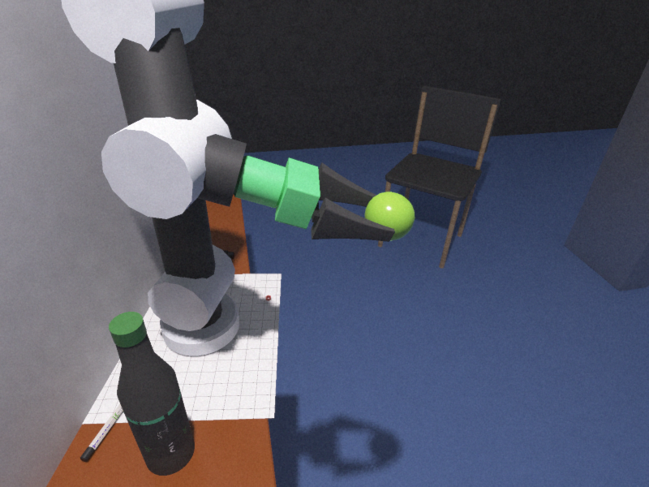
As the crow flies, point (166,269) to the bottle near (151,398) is 21cm.
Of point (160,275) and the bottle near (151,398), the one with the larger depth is point (160,275).
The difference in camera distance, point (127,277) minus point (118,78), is 24cm.
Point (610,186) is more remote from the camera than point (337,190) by 167cm.
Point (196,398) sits 58cm from the camera.
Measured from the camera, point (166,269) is 58cm away.
